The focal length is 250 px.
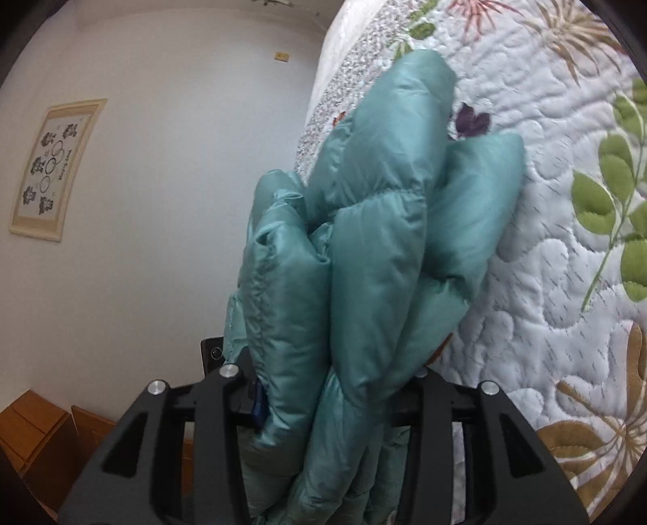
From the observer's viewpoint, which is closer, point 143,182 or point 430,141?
point 430,141

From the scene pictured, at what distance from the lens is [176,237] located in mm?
1065

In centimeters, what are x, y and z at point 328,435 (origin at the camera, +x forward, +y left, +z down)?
(7.2, -0.1, 6.0)

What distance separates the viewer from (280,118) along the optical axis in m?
1.22

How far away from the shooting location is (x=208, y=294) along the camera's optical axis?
113.3cm

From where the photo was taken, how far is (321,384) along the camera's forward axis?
0.08 m

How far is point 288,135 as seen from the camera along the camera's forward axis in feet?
4.08

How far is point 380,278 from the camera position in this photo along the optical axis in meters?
0.06

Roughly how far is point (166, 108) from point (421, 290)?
1565 mm

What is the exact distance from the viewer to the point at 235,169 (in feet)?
3.79

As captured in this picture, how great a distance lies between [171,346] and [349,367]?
4.404 ft

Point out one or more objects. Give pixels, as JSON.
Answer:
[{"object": "bedspread", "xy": [558, 283]}]

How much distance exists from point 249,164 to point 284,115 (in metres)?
0.37

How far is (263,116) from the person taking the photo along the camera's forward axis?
3.888ft

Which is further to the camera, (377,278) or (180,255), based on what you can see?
(180,255)

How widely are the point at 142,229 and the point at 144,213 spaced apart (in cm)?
7.9

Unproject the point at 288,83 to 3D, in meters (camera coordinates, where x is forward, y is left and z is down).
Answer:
(1.214, 0.220, -1.112)
